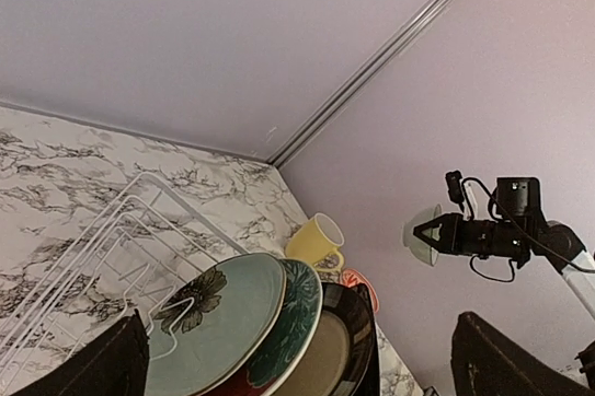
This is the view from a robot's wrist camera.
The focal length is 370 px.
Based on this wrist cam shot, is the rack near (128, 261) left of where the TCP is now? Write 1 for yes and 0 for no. 1
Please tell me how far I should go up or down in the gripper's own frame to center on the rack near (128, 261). down: 0.233 m
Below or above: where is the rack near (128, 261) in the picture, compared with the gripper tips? above
